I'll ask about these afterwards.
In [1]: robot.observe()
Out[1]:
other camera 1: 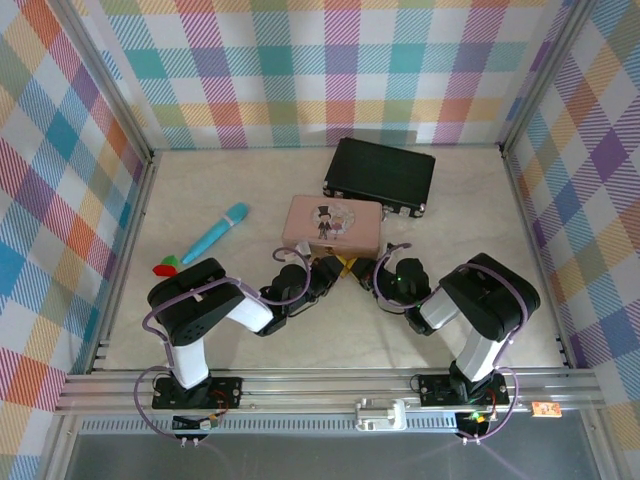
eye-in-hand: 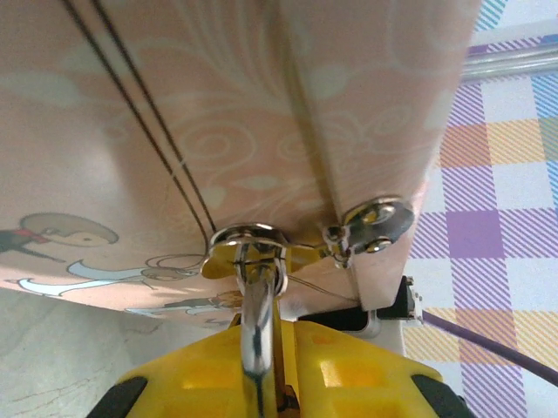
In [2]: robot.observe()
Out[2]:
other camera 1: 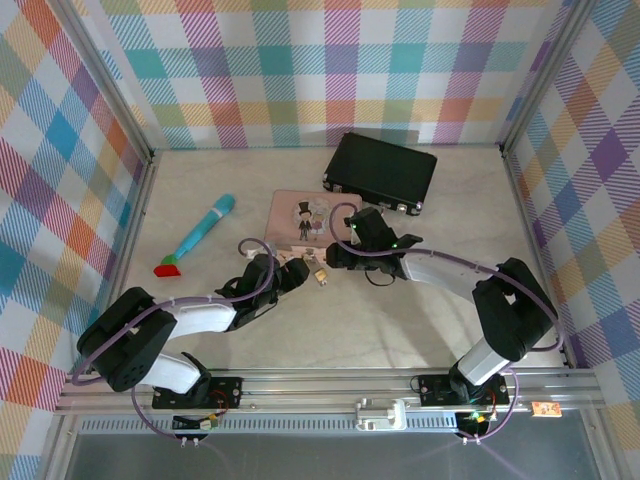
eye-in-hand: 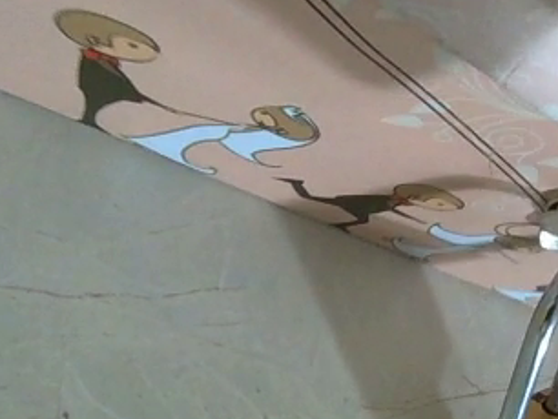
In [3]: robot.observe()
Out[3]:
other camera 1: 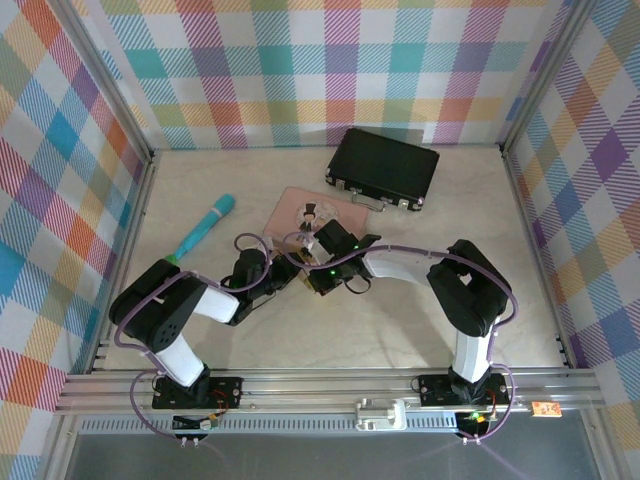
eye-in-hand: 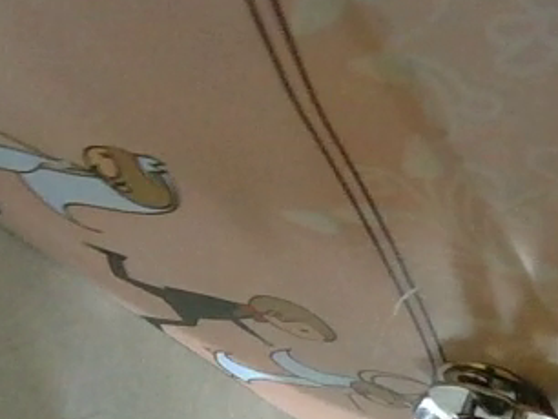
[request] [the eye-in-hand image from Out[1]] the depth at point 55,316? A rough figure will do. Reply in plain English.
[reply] The image puts point 55,316 at a depth of 12 centimeters.
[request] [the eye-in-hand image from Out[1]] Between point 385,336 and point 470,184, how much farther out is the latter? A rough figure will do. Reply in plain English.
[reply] The front-to-back separation from point 385,336 back to point 470,184 is 46 centimeters.
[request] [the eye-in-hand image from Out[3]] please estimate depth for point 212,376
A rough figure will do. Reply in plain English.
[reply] Seen from the camera, point 212,376 lies at a depth of 13 centimeters.
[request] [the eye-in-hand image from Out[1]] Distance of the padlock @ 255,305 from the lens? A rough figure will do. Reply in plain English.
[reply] The padlock @ 255,305 appears at a camera distance of 6 centimeters.
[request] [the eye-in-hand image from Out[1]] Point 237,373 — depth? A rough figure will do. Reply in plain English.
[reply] Along the camera's viewing axis, point 237,373 is 6 centimeters out.
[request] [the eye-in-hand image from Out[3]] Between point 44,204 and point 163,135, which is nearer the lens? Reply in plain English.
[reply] Looking at point 163,135 and point 44,204, what sits nearer the lens is point 163,135.
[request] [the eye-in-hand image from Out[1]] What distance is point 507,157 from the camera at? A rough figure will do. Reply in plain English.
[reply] Point 507,157 has a depth from the camera of 64 centimeters.
